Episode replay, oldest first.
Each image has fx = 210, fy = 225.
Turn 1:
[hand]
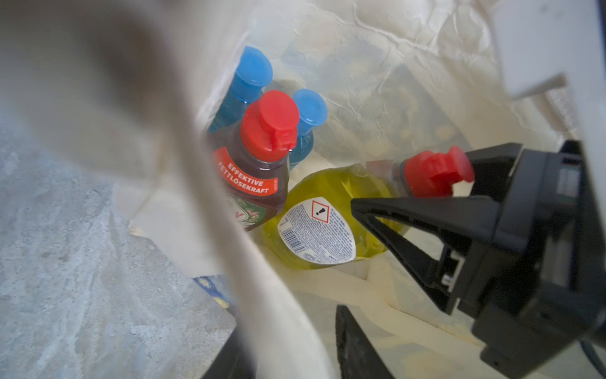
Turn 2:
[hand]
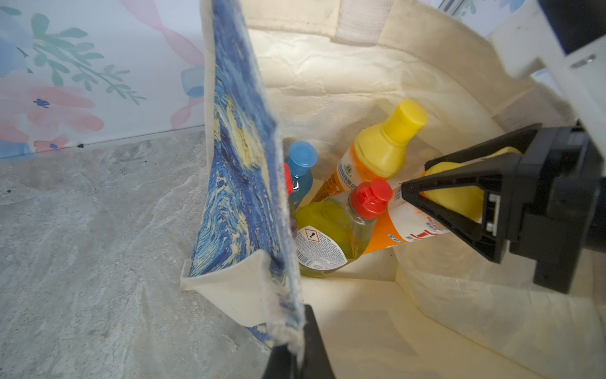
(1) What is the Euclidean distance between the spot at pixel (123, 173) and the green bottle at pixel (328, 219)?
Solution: approx. 315 mm
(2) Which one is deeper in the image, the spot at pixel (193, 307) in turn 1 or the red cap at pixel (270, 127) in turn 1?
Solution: the spot at pixel (193, 307) in turn 1
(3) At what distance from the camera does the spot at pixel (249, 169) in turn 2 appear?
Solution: approx. 120 mm
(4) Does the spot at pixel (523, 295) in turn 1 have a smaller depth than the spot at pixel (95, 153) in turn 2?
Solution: yes
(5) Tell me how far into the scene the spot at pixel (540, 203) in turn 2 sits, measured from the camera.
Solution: approx. 116 mm
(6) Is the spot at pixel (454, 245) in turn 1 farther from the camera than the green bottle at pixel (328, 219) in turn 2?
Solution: no
